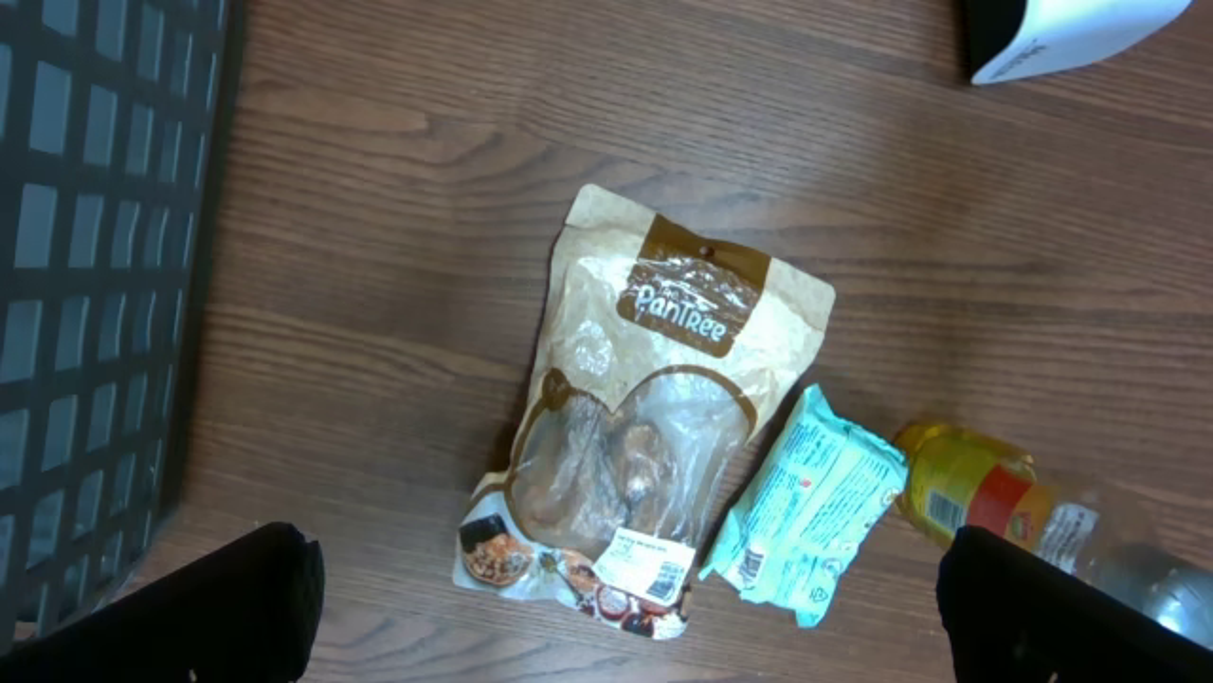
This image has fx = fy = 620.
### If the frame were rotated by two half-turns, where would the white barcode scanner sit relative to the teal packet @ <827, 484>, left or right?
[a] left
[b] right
[b]

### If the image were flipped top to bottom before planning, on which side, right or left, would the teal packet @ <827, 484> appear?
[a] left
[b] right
[b]

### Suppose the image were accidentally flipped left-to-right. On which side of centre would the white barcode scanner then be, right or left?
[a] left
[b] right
[a]

